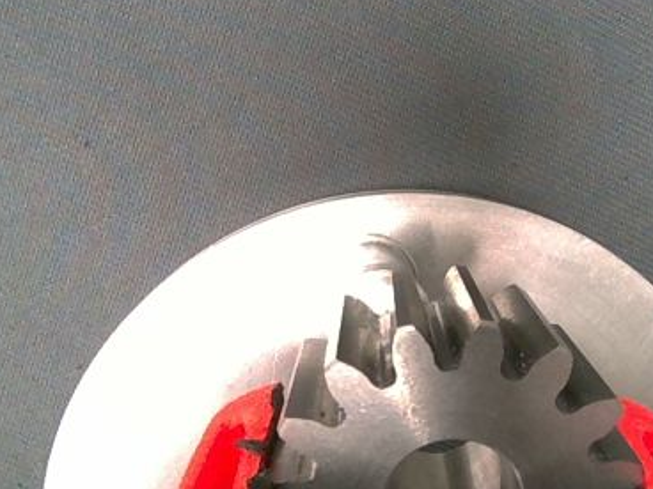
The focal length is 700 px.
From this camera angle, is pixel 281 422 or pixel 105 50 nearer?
pixel 281 422

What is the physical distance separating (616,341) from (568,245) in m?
0.023

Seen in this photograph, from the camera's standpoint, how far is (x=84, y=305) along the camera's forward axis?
136 mm

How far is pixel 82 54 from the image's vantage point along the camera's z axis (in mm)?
128

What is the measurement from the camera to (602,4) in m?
0.128

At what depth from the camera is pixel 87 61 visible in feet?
0.420

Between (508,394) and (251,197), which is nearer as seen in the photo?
(508,394)

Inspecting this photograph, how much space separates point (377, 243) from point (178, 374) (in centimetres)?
4.5

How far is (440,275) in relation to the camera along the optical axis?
130 mm

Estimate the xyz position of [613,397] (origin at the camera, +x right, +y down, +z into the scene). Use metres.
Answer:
(0.030, 0.016, 0.071)

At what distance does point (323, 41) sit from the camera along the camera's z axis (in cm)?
12.8

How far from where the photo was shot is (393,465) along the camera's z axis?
7.4 centimetres

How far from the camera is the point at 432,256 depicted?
0.425ft

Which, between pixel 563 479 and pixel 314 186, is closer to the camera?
pixel 563 479

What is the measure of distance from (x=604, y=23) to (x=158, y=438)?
0.382 feet

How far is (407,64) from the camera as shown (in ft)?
0.424

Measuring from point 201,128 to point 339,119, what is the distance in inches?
1.01

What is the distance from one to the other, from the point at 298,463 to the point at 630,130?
9.6cm

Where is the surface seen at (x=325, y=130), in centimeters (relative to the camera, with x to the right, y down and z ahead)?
(0.0, -2.2, 13.1)

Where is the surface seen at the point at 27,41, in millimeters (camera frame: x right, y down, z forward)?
(-53, -36, 127)
